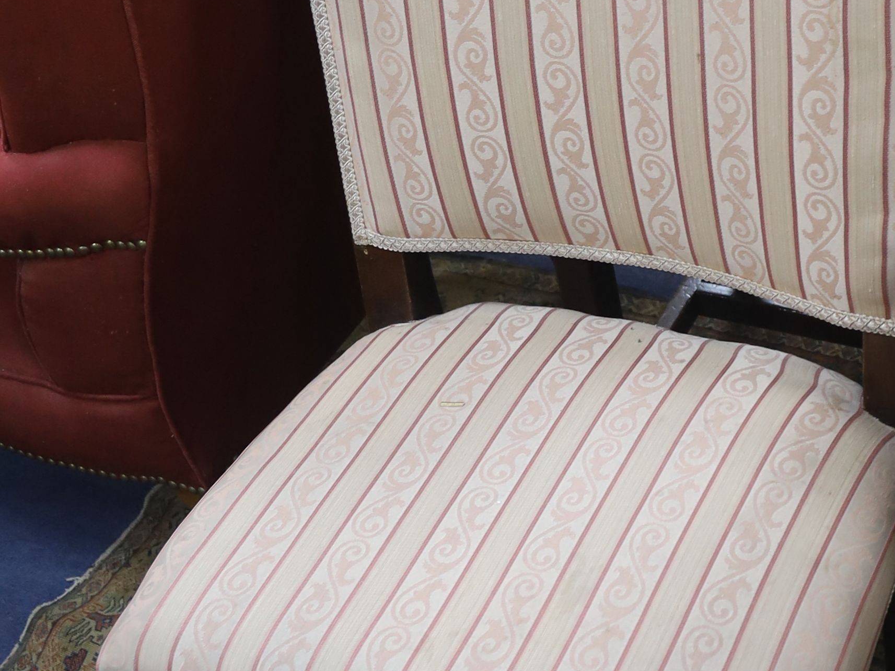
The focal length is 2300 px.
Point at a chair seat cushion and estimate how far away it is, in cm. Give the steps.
Location: (545, 583)
Endpoints: (148, 583), (893, 583)
Span in pixels = 893 - 148 = 745 px
True span: about 47.6 cm
Distance from the camera = focal length * true span / span in pixels = 2300 * 47.6 / 745 = 147.0 cm
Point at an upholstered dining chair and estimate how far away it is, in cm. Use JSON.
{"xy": [570, 451], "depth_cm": 153.2}
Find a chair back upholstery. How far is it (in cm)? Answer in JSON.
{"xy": [625, 8], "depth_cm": 149.7}
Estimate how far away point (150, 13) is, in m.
1.676
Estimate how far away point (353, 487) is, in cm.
154.2
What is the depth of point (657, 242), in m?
1.583
